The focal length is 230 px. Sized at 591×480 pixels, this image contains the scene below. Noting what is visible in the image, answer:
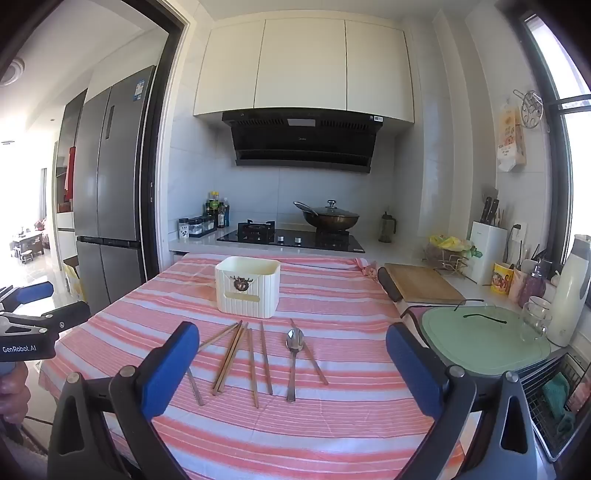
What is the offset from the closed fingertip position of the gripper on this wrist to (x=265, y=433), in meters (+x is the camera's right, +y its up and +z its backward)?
(-0.040, -0.224, -0.126)

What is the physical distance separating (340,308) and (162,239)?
0.92 metres

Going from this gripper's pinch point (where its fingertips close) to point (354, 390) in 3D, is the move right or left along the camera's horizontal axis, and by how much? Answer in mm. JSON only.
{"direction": "right", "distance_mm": 113}

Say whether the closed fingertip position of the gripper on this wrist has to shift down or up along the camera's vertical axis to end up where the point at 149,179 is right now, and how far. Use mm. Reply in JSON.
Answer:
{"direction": "up", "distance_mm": 413}

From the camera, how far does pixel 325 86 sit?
0.96 metres

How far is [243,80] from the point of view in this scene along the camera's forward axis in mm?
987

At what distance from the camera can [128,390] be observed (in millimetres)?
54

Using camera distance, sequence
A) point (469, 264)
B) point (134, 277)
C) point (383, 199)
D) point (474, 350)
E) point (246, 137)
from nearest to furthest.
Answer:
point (474, 350), point (469, 264), point (134, 277), point (246, 137), point (383, 199)

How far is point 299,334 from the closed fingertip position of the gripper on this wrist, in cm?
39.0

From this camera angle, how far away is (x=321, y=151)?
129.1 cm

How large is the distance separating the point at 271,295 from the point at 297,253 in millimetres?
451

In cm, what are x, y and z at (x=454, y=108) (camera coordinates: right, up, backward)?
(84.5, 76.5, -75.6)

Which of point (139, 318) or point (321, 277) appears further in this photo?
point (321, 277)

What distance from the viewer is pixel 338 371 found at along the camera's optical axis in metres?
0.40

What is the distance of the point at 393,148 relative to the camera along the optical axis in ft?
4.38

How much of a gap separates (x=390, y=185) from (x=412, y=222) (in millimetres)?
465

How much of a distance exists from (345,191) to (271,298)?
1.12 m

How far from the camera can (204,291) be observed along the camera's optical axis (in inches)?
27.05

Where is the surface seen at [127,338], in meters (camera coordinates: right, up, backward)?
(-0.389, -0.198, -0.409)

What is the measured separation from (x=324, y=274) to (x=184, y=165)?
97.3cm

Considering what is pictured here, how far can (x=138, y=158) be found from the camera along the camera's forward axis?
0.91m

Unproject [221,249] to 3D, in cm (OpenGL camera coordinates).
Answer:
(-32.7, 3.0, -103.0)

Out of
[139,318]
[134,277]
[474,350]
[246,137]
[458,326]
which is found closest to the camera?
[474,350]

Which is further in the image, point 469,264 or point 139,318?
point 469,264

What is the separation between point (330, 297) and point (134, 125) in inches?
51.41

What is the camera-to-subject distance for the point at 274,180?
1.50 m

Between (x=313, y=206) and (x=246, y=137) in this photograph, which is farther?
(x=313, y=206)
